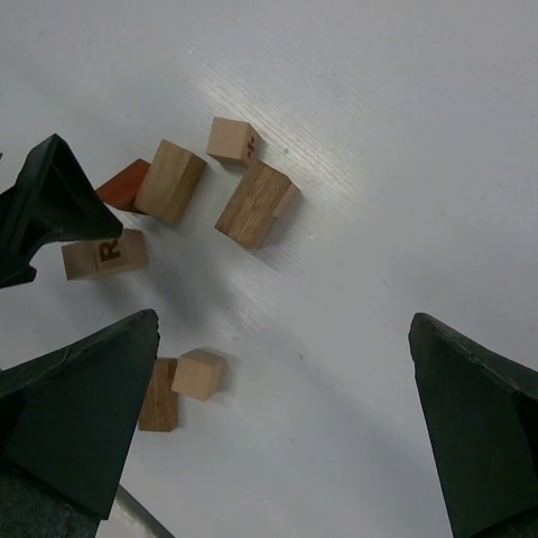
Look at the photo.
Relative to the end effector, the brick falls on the left.
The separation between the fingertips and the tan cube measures 217 mm.
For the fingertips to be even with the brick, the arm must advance 157 mm.
